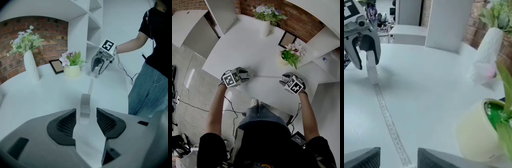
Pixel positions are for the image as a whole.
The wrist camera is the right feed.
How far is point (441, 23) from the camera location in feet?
1.826

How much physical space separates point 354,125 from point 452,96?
258mm

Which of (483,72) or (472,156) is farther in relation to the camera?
(483,72)

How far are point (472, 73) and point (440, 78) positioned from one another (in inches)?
5.67

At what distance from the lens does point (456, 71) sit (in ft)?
1.397

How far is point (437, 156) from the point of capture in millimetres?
77

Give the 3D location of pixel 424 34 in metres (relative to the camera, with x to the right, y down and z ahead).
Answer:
(-0.023, -0.590, 1.135)

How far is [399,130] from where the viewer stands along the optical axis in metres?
0.159

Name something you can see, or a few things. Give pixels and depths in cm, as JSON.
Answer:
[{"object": "tape", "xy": [386, 117], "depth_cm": 17.2}]

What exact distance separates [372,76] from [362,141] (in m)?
0.171

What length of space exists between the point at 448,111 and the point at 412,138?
11.3 cm

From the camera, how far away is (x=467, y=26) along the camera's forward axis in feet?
1.937

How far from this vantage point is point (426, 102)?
0.780 ft

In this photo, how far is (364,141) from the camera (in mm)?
119

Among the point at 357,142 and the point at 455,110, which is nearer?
the point at 357,142

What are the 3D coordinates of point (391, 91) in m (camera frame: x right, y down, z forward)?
(-0.094, 0.017, 0.236)

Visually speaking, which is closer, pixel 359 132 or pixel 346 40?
pixel 359 132

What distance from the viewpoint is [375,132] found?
0.458ft
